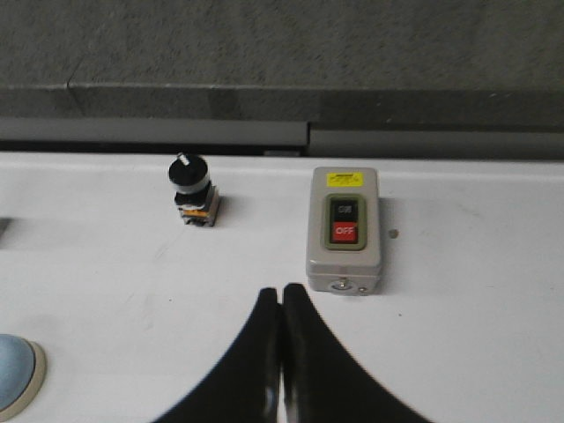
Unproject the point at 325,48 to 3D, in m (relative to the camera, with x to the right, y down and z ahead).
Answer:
(0.045, -0.147, 0.418)

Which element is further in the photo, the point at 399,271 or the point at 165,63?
the point at 165,63

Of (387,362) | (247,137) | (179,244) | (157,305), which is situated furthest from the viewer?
(247,137)

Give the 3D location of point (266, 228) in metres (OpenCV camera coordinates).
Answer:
(-0.012, 0.026, 0.412)

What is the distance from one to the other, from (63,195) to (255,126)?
0.696 feet

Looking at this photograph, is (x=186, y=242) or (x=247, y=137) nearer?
(x=186, y=242)

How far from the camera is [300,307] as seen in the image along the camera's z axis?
9.8 centimetres

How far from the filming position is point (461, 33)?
0.42m

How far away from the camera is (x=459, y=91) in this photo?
0.37 metres

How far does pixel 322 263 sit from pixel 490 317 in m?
0.14

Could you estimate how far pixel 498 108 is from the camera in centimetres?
38.1

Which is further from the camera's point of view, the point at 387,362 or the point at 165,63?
the point at 165,63

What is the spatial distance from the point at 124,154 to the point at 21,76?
121 mm

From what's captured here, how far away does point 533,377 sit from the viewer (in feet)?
1.04

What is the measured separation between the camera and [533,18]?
42.4 centimetres

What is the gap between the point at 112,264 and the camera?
0.40 m

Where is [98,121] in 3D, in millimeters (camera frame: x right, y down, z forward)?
(-188, -83, 454)

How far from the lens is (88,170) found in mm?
473

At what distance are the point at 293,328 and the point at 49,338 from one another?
343 millimetres

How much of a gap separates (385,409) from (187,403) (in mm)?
29

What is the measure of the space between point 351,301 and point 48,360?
24.8 centimetres

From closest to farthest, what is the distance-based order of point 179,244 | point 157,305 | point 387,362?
point 387,362, point 157,305, point 179,244

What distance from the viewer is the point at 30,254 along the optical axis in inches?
16.20
